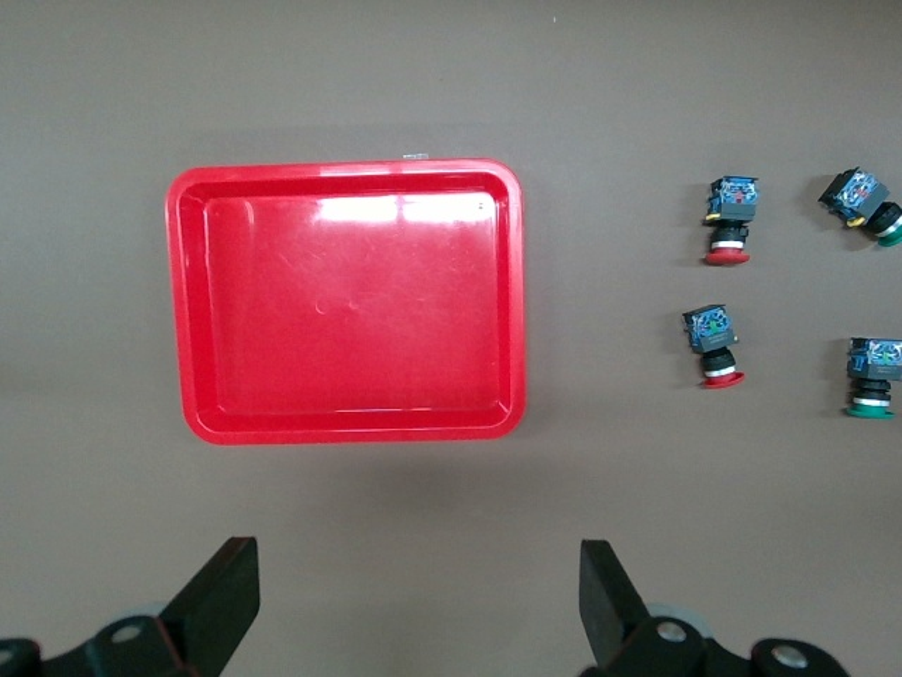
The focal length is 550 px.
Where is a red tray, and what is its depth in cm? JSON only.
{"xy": [346, 299], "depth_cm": 54.2}
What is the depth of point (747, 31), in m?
0.512
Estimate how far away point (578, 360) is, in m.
0.549
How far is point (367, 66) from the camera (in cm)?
51.7
